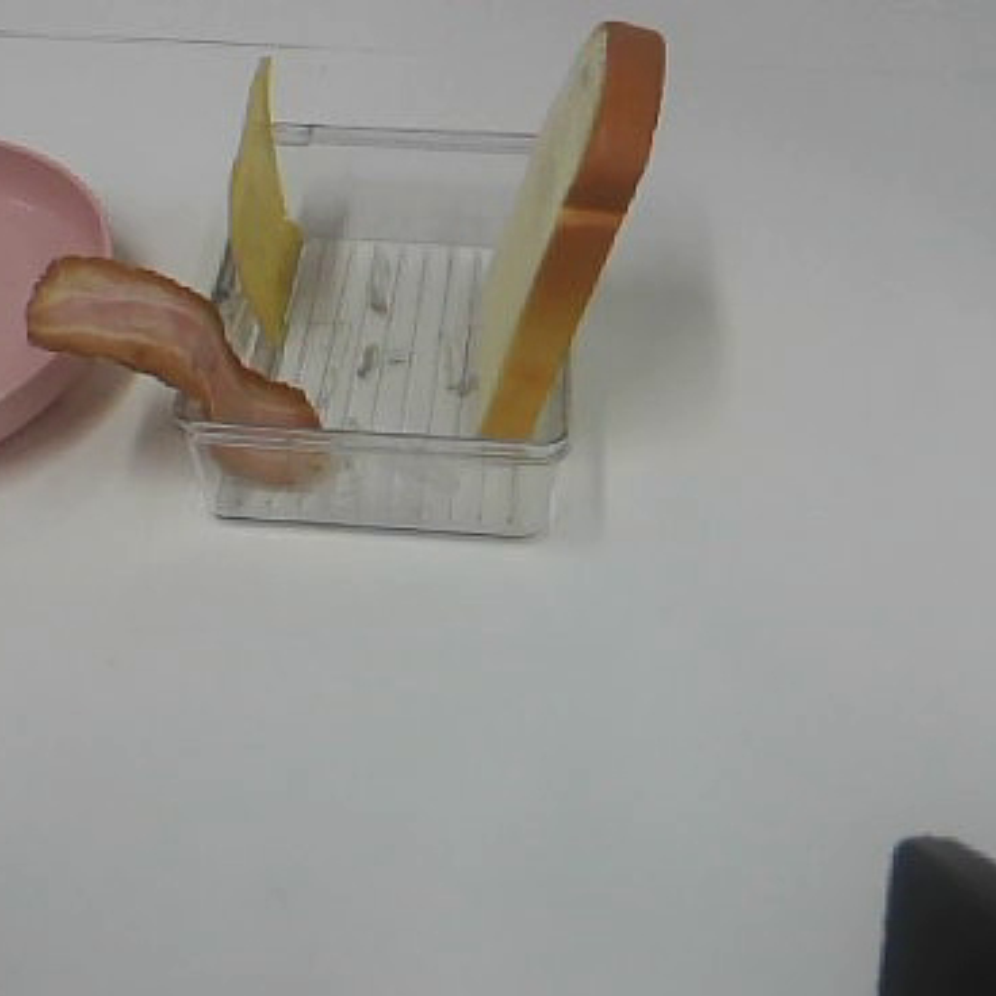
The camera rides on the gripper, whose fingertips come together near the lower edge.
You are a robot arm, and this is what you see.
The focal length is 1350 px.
Operator: For the TCP to reach the orange crust near [615, 161], what translation is needed in the TCP frame? Answer in centimetres. Just the number. Use signs: + is left and down and forward.
Robot: -7.2, -5.0, 32.2
